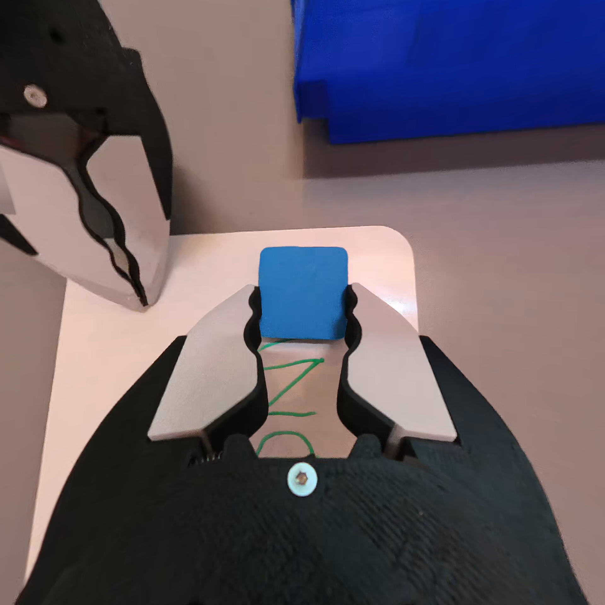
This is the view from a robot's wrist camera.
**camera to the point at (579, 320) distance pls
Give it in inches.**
5.6 inches.

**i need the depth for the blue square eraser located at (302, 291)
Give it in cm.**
13.5 centimetres.

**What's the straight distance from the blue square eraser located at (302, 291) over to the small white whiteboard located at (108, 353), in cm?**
13.6 centimetres.

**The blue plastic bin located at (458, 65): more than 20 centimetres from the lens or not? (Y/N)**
N.

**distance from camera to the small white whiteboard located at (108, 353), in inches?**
6.5 inches.

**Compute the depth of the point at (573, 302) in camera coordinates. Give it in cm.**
14.3 centimetres.

